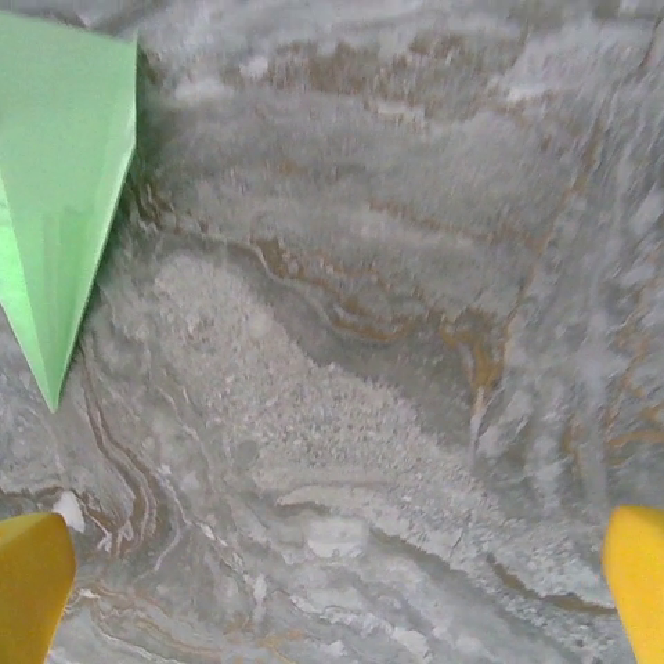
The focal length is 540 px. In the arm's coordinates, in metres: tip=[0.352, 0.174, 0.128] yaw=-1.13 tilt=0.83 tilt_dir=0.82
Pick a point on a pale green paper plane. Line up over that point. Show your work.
Pale green paper plane: at (35, 194)
Spot straight below the gripper: (454, 519)
Offset right in the picture ≈ -0.193 m
Offset up in the picture ≈ 0.160 m
Picture right, in the arm's axes = (cos(yaw), sin(yaw)) = (cos(-1.13), sin(-1.13)) = (0.427, -0.904)
Picture up, in the arm's axes = (-sin(yaw), cos(yaw)) = (0.904, 0.427)
Move = offset right × picture right + offset up × picture up = -0.193 × (0.427, -0.904) + 0.160 × (0.904, 0.427) = (0.062, 0.243) m
Target = tip + move = (0.352, 0.174) + (0.062, 0.243) = (0.414, 0.417) m
Distance to move = √(0.062² + 0.243²) = 0.251 m
Lined up already (within 0.02 m)? 0.251 ≥ 0.02, so no
